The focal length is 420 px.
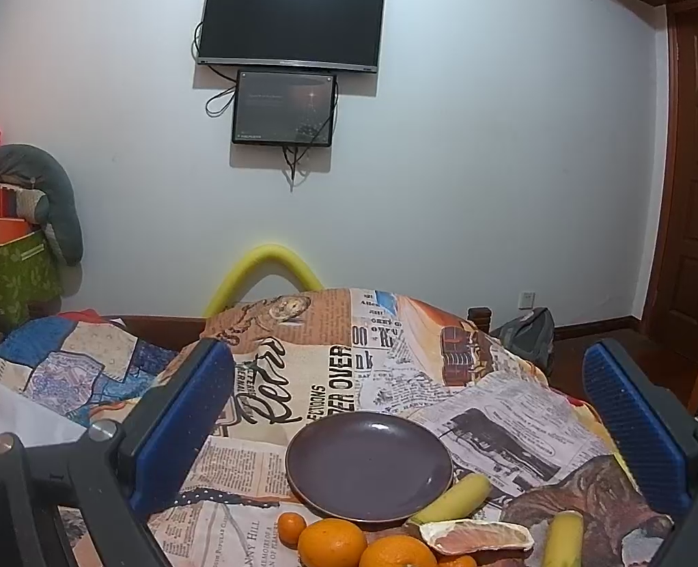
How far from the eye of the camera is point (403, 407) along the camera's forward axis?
0.625 meters

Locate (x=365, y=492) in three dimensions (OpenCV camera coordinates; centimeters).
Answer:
(1.1, 23.8, 43.6)

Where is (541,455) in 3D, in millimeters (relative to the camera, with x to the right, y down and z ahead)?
(251, 246, 499)

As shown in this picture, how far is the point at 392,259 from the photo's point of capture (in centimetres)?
182.0

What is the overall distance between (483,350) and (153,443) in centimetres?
81.3

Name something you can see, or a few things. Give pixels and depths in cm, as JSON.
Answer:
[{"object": "dark plate", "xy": [369, 455], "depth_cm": 49.4}, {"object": "wall-mounted television", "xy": [293, 14], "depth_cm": 136.7}, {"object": "newspaper-print cloth", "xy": [339, 383], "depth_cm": 72.2}]

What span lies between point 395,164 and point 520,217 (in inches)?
26.39

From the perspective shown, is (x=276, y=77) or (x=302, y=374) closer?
(x=302, y=374)

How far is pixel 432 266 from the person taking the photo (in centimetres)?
186.0

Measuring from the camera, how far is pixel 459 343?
85.6 cm

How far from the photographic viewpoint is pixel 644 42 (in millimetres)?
1654

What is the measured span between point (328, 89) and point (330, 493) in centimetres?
143.1

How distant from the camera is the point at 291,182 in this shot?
1653 mm

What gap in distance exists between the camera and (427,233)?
71.17 inches

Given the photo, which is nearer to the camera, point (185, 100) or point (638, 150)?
point (185, 100)

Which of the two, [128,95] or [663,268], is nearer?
[128,95]

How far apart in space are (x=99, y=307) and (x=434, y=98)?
5.765 feet

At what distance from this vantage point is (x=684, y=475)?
0.059m
